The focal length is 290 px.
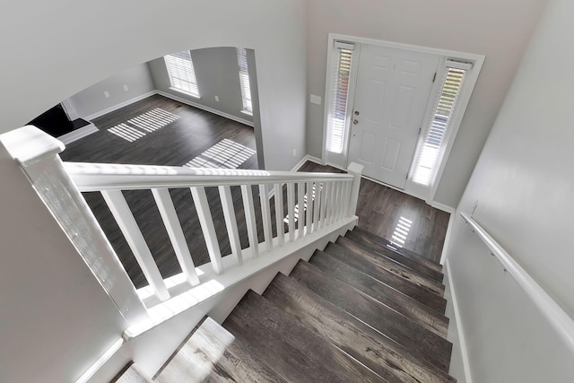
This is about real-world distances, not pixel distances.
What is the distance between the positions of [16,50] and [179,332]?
59.2 inches

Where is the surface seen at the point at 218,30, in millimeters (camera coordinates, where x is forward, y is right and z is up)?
(2490, -579, 1363)

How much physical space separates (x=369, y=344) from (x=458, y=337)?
2.07 feet

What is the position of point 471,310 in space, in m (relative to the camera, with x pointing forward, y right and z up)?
(1.83, 1.14, -0.74)

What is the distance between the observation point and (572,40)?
5.34ft

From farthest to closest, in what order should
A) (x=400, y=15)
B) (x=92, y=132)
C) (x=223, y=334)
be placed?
(x=92, y=132) → (x=400, y=15) → (x=223, y=334)

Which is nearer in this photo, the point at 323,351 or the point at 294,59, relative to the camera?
the point at 323,351

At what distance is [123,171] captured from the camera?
0.80m

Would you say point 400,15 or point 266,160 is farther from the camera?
point 266,160

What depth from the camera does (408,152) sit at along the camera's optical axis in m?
4.09

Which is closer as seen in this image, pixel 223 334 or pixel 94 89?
pixel 223 334

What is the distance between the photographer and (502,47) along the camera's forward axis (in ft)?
9.38

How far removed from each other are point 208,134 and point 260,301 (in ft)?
15.4

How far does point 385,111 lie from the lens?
398 centimetres

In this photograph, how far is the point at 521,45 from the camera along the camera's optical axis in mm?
2762

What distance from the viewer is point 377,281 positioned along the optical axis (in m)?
2.35

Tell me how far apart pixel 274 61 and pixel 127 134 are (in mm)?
3669

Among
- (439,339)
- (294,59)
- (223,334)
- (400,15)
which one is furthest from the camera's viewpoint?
(294,59)

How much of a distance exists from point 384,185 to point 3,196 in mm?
4544

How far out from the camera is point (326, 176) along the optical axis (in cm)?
229

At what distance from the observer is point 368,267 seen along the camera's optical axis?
264cm

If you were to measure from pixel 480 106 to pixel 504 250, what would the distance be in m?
2.35

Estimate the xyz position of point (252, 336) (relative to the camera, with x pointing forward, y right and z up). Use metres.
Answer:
(1.42, -0.17, -0.70)
